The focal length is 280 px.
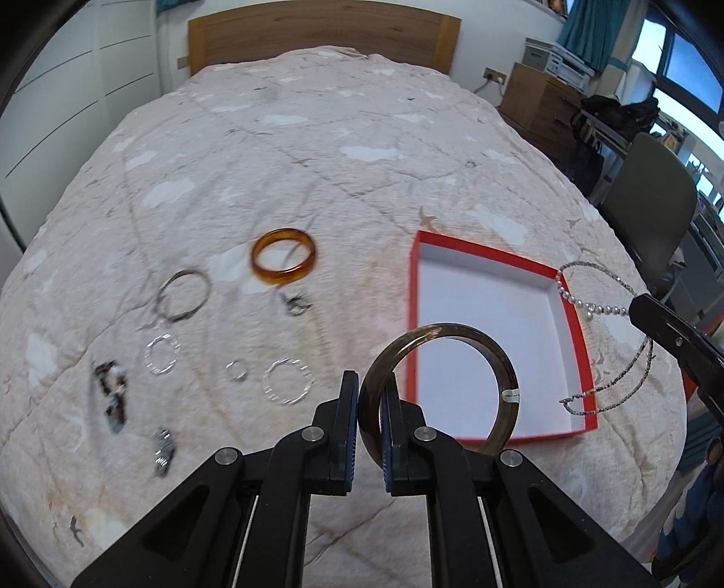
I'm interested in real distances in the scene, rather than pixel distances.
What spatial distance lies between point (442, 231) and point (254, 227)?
239 mm

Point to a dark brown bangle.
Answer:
(493,362)

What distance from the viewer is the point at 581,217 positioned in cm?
45.6

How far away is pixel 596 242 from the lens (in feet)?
1.366

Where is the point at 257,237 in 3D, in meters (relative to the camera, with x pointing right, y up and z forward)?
(-0.130, 0.083, 0.301)

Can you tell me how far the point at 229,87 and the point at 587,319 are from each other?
1.258 meters

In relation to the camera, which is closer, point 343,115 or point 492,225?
point 492,225

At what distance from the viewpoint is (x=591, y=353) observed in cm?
27.0

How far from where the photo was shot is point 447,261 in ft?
1.017

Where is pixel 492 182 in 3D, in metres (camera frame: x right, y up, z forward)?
(0.247, 0.251, 0.475)

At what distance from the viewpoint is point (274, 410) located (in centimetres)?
20.7

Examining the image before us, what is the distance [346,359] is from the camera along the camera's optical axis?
0.774ft

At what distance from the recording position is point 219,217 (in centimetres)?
31.4

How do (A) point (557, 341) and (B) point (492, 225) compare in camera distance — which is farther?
(B) point (492, 225)

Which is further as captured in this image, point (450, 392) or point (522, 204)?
point (522, 204)

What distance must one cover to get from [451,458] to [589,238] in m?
0.582

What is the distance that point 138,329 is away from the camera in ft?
0.710

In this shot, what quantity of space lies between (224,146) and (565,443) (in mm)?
706
